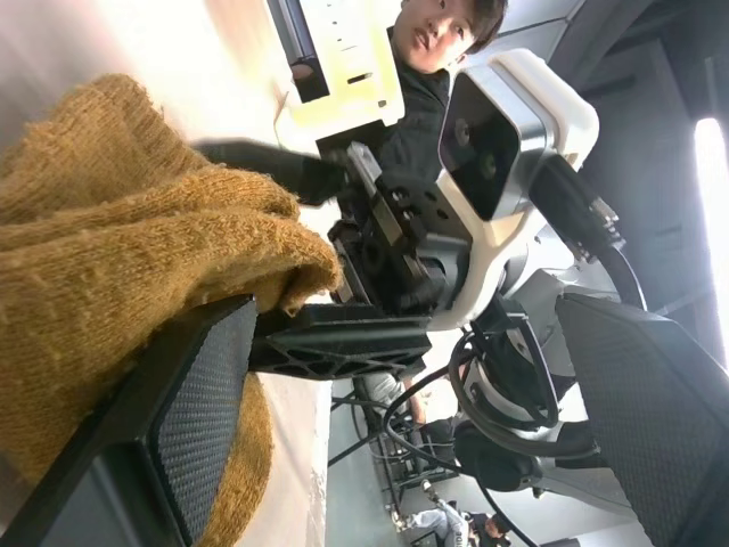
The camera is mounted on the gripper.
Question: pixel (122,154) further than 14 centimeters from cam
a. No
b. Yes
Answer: a

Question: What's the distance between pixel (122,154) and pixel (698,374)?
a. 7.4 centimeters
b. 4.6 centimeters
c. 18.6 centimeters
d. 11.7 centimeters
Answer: d

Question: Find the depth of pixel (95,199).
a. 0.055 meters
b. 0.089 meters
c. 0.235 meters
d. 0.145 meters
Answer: b

